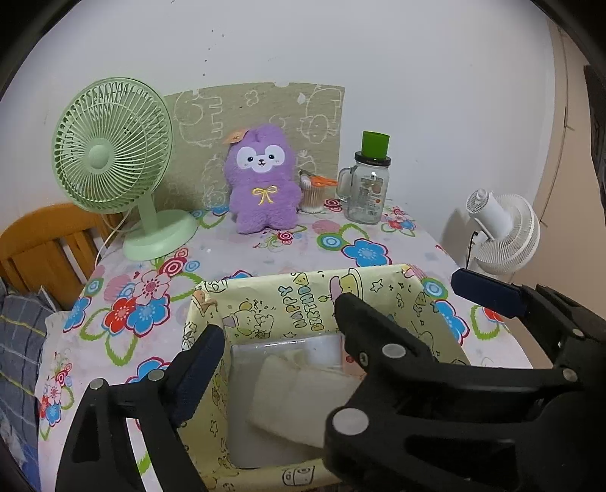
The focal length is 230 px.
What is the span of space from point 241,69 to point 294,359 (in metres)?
0.521

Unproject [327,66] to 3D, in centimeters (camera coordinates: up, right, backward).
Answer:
(42.8, 4.7, -36.5)

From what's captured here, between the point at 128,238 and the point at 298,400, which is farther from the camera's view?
the point at 128,238

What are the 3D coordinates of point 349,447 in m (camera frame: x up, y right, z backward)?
(-0.035, 0.008, -0.034)

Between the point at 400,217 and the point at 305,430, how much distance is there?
487mm

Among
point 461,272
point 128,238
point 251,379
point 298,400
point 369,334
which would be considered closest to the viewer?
point 369,334

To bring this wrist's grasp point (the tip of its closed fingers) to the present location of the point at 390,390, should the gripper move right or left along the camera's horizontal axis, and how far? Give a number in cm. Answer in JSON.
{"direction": "right", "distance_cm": 2.1}

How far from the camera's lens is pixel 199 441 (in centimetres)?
10.0

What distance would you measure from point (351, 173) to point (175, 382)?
0.452 metres

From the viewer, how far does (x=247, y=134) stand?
16.01 inches

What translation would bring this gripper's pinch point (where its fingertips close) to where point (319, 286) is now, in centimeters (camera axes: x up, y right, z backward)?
(1.6, 1.2, -7.1)

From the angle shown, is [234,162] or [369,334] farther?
[234,162]

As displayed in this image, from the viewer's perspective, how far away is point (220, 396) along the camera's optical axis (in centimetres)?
16.2

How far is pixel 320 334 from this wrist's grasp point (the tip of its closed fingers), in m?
0.115

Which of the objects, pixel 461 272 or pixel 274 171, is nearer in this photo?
pixel 461 272

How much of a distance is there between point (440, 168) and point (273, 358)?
0.687 m

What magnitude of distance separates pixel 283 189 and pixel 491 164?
775 millimetres

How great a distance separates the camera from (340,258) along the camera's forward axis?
1.235ft

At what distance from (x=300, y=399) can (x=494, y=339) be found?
0.949 feet

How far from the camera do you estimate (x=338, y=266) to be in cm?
36.1

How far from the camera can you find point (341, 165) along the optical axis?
0.526 metres

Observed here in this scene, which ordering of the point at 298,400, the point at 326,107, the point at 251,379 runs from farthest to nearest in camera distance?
the point at 326,107 → the point at 251,379 → the point at 298,400

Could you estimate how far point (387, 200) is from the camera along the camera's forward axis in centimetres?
58.8

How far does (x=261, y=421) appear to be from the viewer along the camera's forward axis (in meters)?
0.159

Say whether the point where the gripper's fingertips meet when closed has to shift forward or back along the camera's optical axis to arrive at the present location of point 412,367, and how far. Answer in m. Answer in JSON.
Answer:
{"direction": "back", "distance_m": 0.080}

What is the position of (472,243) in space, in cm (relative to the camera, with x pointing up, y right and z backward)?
(6.4, 51.2, -58.2)

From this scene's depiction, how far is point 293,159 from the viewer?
427 mm
